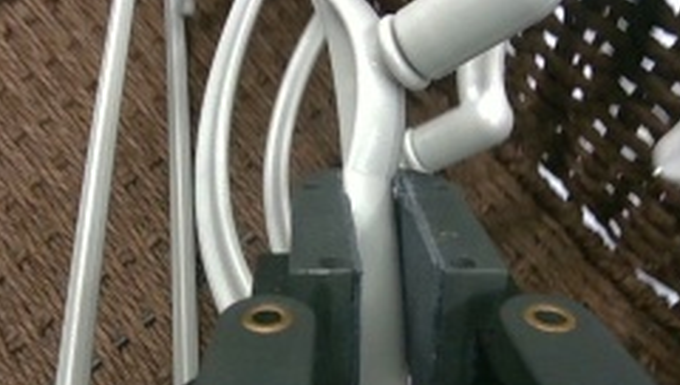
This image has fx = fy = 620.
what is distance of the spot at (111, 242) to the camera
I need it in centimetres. It's roughly 23.2 centimetres from the lens.
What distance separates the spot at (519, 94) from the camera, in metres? 0.211 metres, roughly.
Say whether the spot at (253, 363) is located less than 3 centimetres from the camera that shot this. No.
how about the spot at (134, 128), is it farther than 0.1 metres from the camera Yes.
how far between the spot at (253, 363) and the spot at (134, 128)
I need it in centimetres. roughly 20.6 centimetres
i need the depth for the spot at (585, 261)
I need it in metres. 0.224 metres.
